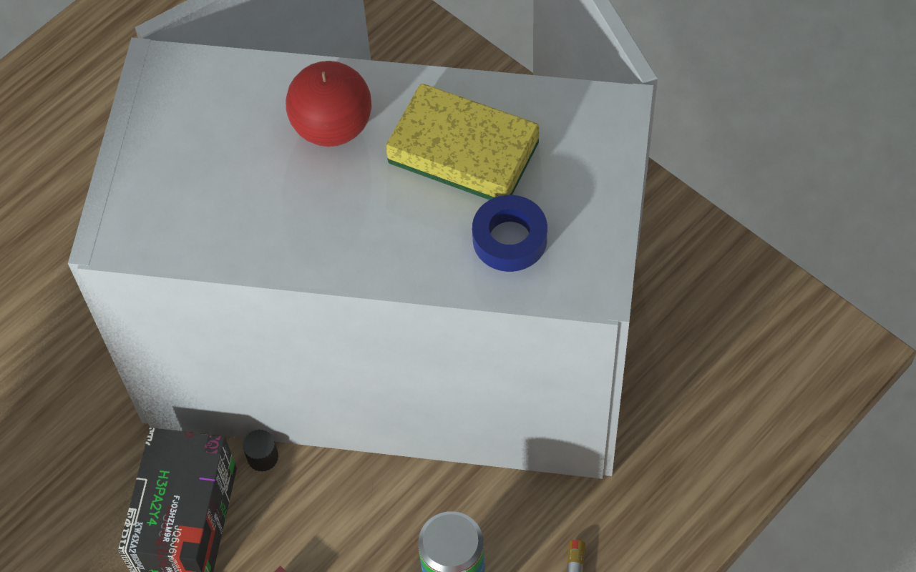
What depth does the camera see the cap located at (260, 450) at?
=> 1.56 m
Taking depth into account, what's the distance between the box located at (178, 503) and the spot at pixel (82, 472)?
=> 0.14 m
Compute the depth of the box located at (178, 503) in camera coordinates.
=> 1.50 m
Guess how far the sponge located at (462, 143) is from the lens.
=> 1.36 m
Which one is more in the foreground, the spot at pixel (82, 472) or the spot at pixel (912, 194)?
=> The spot at pixel (82, 472)
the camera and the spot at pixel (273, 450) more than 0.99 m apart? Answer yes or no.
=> Yes
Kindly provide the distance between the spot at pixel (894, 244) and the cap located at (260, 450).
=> 1.16 m
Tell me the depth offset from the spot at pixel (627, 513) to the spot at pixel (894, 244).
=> 0.84 m
